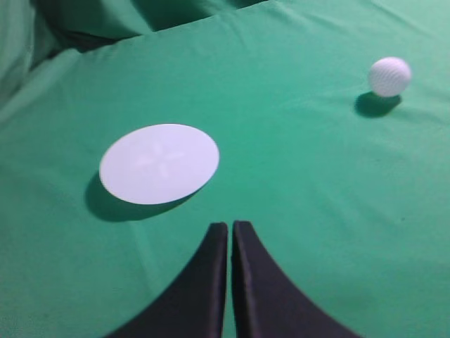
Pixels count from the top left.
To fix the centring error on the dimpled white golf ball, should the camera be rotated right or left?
Right
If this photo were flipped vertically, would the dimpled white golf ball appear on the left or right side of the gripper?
Right
